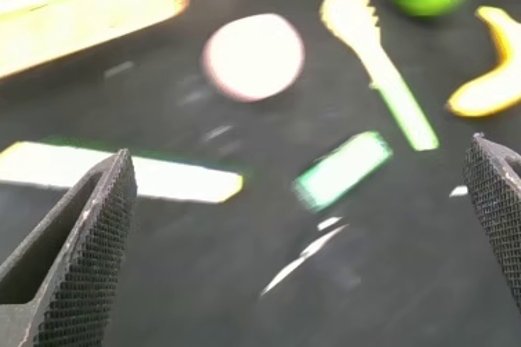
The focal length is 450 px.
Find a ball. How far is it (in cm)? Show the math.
Position in the image: (252, 60)
Edge pixels: (241, 20), (267, 97)
Span in pixels = sqrt((267 - 241)**2 + (97 - 20)**2) = 81 px
True span ~ 6.4 cm
Depth = focal length * true span / span in pixels = 450 * 6.4 / 81 = 35.6 cm
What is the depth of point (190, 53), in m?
0.372
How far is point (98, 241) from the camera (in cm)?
9.5
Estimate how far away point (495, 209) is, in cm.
10.5
